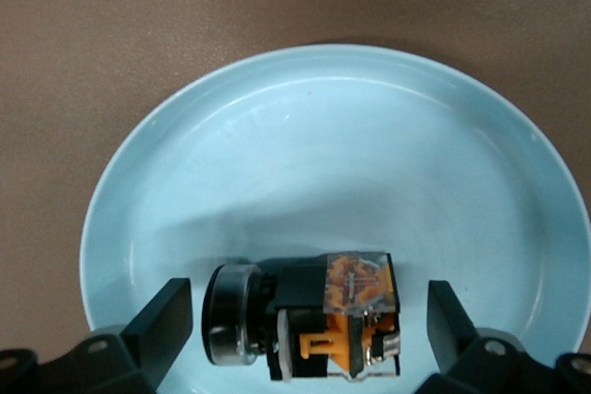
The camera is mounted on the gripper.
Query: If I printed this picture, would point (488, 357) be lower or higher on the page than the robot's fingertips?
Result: In the picture, point (488, 357) appears lower than the robot's fingertips.
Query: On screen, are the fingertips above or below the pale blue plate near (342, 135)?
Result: In the picture, the fingertips are below the pale blue plate near (342, 135).
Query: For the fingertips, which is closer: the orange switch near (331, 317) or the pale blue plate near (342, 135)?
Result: The nearer one: the orange switch.
